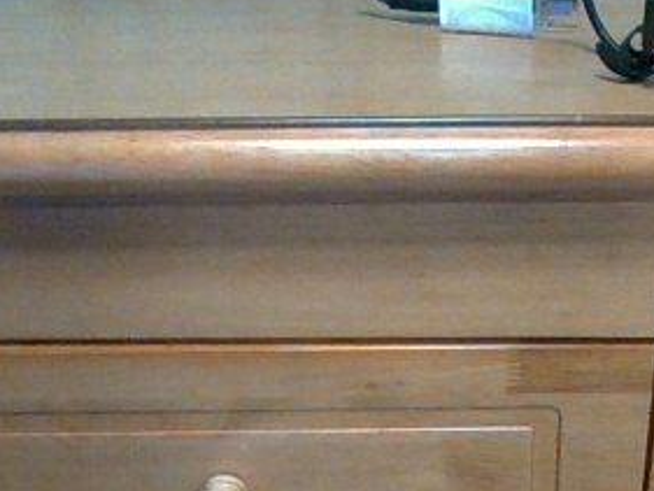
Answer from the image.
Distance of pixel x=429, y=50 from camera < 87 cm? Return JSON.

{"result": true}

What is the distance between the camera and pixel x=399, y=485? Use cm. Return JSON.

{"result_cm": 40.6}

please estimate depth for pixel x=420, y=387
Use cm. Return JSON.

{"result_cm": 38.1}

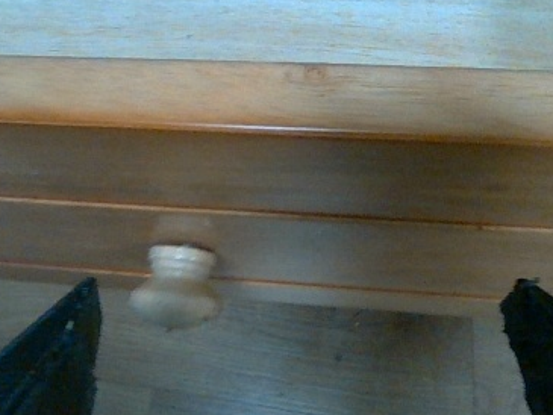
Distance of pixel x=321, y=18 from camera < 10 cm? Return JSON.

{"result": false}

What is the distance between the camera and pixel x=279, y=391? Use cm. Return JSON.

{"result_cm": 47.3}

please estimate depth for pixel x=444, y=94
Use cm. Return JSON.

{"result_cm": 9.7}

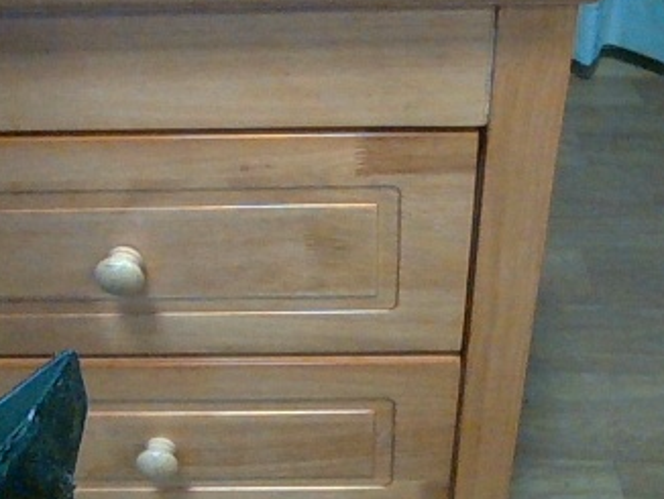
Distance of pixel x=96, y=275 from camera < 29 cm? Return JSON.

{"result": false}

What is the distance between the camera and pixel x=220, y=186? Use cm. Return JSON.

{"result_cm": 41.5}

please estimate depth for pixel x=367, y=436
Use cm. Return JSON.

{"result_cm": 52.5}

